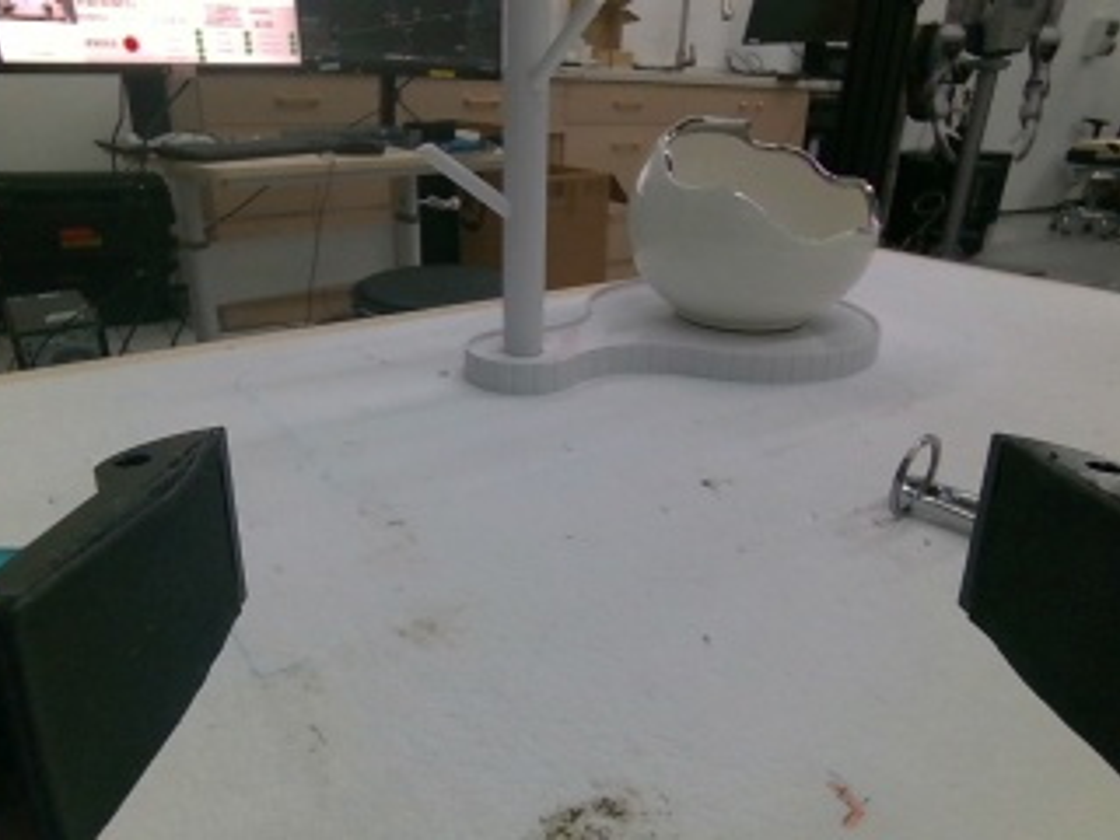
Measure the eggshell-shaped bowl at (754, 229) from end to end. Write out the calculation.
Actual size ≈ 12.4 cm
Edges: (638, 179), (850, 288)
Size in pixels = sqrt((850 - 638)^2 + (288 - 179)^2) = 238 px
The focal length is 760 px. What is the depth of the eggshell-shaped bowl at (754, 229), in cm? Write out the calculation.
Depth = focal length * actual size / size in pixels = 760 * 12.4 / 238 = 39.6 cm
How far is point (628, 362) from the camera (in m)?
0.388
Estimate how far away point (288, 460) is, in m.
0.289
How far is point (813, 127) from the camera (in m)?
3.231
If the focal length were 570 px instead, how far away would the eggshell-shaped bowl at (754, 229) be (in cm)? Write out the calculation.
Depth = focal length * actual size / size in pixels = 570 * 12.4 / 238 = 29.7 cm
